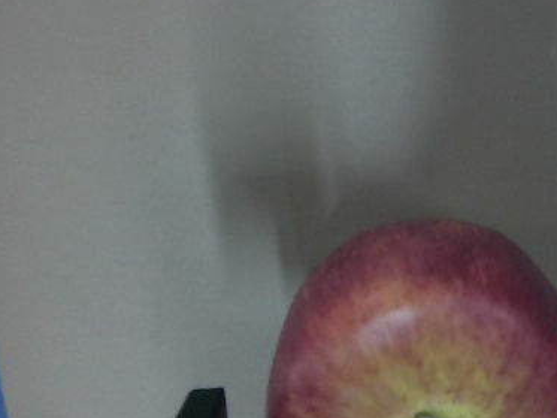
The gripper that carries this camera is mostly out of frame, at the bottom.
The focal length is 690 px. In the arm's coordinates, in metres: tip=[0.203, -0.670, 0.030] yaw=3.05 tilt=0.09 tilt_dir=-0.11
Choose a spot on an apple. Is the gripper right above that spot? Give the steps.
Apple: at (430, 387)
Where the gripper would land: (434, 400)
Offset right in the image ≈ 0.001 m
Offset up in the image ≈ 0.016 m
Image right, in the arm's axes = (cos(yaw), sin(yaw)) = (cos(3.05), sin(3.05)) = (-0.996, 0.091)
Image up, in the arm's axes = (-sin(yaw), cos(yaw)) = (-0.091, -0.996)
Move = offset right × image right + offset up × image up = 0.001 × (-0.996, 0.091) + 0.016 × (-0.091, -0.996) = (-0.002, -0.016) m
Target = tip + move = (0.203, -0.670) + (-0.002, -0.016) = (0.201, -0.686) m
Distance to move = √((-0.002)² + (-0.016)²) = 0.016 m
Lined up (within 0.02 m)? 0.016 < 0.02, so yes
